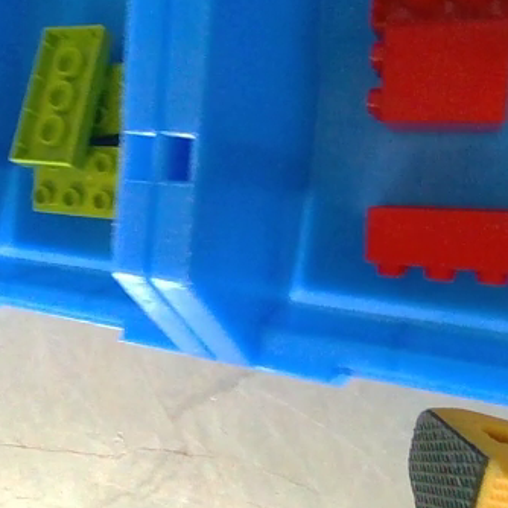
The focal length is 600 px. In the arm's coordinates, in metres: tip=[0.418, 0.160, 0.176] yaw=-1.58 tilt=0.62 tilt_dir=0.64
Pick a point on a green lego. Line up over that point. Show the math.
Green lego: pixel (64, 88)
Spot straight below the gripper: (326, 332)
Offset right in the picture ≈ -0.116 m
Offset up in the picture ≈ 0.096 m
Picture right, in the arm's axes = (cos(yaw), sin(yaw)) = (cos(-1.58), sin(-1.58)) = (-0.009, -1.000)
Picture up, in the arm's axes = (-sin(yaw), cos(yaw)) = (1.000, -0.009)
Move = offset right * picture right + offset up * picture up = -0.116 * (-0.009, -1.000) + 0.096 * (1.000, -0.009) = (0.097, 0.115) m
New position = tip + move = (0.418, 0.160) + (0.097, 0.115) = (0.515, 0.275) m
Length of the move = sqrt(0.097^2 + 0.115^2) = 0.150 m
Lined up already (within 0.02 m)? 0.150 >= 0.02, so no
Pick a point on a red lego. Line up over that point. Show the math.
Red lego: pixel (498, 244)
Spot straight below the gripper: (326, 332)
Offset right in the picture ≈ 0.052 m
Offset up in the picture ≈ 0.028 m
Picture right, in the arm's axes = (cos(yaw), sin(yaw)) = (cos(-1.58), sin(-1.58)) = (-0.009, -1.000)
Picture up, in the arm's axes = (-sin(yaw), cos(yaw)) = (1.000, -0.009)
Move = offset right * picture right + offset up * picture up = 0.052 * (-0.009, -1.000) + 0.028 * (1.000, -0.009) = (0.028, -0.052) m
New position = tip + move = (0.418, 0.160) + (0.028, -0.052) = (0.446, 0.108) m
Length of the move = sqrt(0.028^2 + (-0.052)^2) = 0.059 m
Lined up already (within 0.02 m)? 0.059 >= 0.02, so no
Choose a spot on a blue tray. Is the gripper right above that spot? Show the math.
Blue tray: pixel (257, 157)
Spot straight below the gripper: (326, 332)
Offset right in the picture ≈ -0.017 m
Offset up in the picture ≈ 0.056 m
Picture right, in the arm's axes = (cos(yaw), sin(yaw)) = (cos(-1.58), sin(-1.58)) = (-0.009, -1.000)
Picture up, in the arm's axes = (-sin(yaw), cos(yaw)) = (1.000, -0.009)
Move = offset right * picture right + offset up * picture up = -0.017 * (-0.009, -1.000) + 0.056 * (1.000, -0.009) = (0.056, 0.016) m
New position = tip + move = (0.418, 0.160) + (0.056, 0.016) = (0.474, 0.176) m
Length of the move = sqrt(0.056^2 + 0.016^2) = 0.058 m
Lined up (within 0.02 m)? 0.058 >= 0.02, so no
